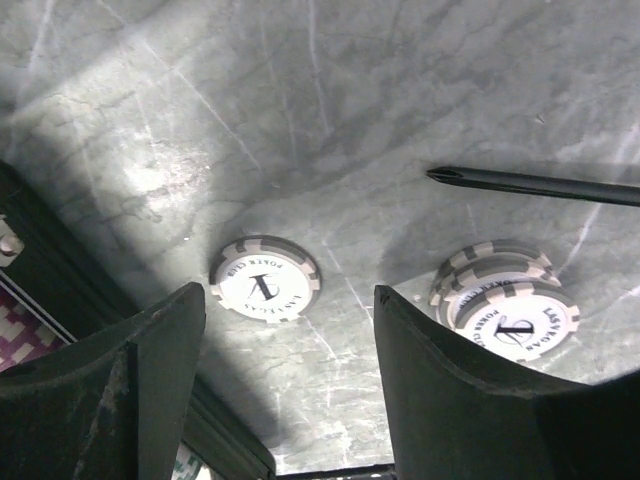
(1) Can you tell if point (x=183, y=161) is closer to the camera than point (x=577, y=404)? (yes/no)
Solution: No
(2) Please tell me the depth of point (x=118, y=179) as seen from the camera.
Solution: 13.2 cm
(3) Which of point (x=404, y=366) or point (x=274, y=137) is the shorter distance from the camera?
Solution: Point (x=404, y=366)
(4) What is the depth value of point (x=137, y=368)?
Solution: 8.7 cm
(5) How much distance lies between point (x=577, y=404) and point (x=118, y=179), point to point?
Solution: 13.0 cm
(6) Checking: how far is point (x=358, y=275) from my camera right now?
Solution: 15.4 cm
